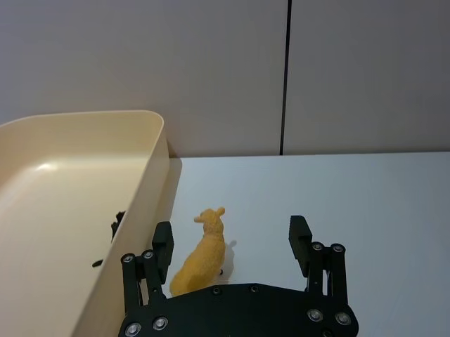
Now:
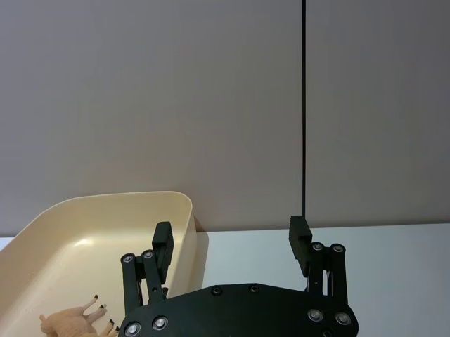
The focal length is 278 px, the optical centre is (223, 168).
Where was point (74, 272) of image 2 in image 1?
[34, 194]
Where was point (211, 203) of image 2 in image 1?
[185, 128]
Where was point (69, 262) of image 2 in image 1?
[29, 185]
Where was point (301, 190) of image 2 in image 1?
[282, 115]
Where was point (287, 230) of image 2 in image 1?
[264, 159]
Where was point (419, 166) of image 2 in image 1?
[403, 91]
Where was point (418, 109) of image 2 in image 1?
[412, 22]
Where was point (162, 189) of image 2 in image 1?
[132, 110]
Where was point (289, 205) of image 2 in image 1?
[266, 134]
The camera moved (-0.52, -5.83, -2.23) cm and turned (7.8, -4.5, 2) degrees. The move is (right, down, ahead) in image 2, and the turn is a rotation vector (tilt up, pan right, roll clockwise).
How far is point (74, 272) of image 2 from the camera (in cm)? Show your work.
Match in image 1: (34, 194)
Lens distortion: small
Without the rotation = (34, 194) rotated by (-7.8, 4.5, -2) degrees = (62, 237)
Disparity in y = 237 - 272 = -35 px
Pixels from centre = 237 - 168 = 69 px
Depth = (focal length × move down - pixels from centre × move ahead) / disparity = (278 × (-5.83) - 69 × (-2.23)) / (-35) = (-1620.74 - (-153.87)) / (-35) = -1466.87 / (-35) = 41.9 cm
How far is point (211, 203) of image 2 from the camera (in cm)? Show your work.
Match in image 1: (185, 128)
Lens distortion: small
Without the rotation = (185, 128) rotated by (-7.8, 4.5, -2) degrees = (207, 167)
Disparity in y = 167 - 203 = -36 px
Pixels from centre = 167 - 168 = -1 px
Depth = (focal length × move down - pixels from centre × move ahead) / disparity = (278 × (-5.83) - (-1) × (-2.23)) / (-36) = (-1620.74 - 2.23) / (-36) = -1622.97 / (-36) = 45.1 cm
